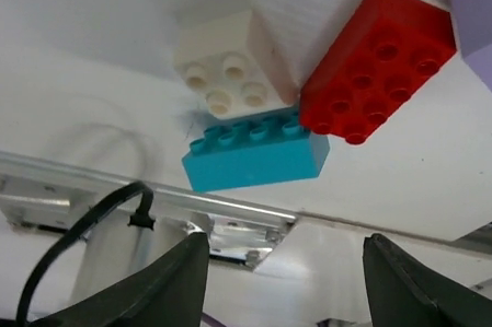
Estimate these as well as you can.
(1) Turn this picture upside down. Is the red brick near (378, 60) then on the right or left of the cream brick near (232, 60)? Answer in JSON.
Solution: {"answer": "left"}
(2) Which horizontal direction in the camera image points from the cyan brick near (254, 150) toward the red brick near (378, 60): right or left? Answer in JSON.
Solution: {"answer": "right"}
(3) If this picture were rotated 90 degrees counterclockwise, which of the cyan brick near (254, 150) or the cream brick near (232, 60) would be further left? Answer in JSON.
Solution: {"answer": "the cream brick"}
